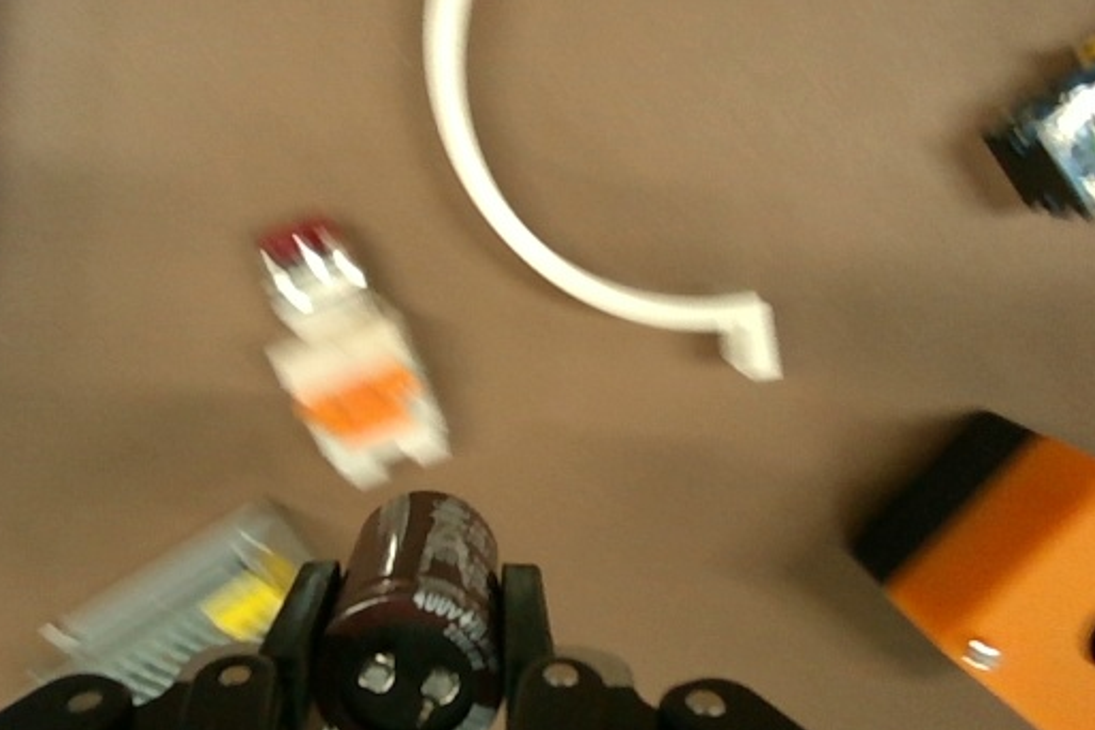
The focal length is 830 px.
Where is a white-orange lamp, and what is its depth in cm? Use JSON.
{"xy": [355, 383], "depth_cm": 24.8}
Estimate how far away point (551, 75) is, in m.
0.256
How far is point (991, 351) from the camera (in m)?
0.275
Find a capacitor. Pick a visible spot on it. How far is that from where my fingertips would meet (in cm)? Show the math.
Where the fingertips would meet: pixel (417, 642), depth ~ 16.4 cm
Capacitor: pixel (413, 622), depth ~ 12.4 cm
Forward = object depth - fingertip depth = 12.4 - 16.4 = -4.0 cm
Right of the fingertips ~ 0.2 cm
Down from the fingertips ~ -1.8 cm
Total distance = sqrt(forward**2 + right**2 + down**2) = sqrt((-4.0)**2 + 0.2**2 + (-1.8)**2) = 4.4 cm
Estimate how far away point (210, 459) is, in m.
0.280
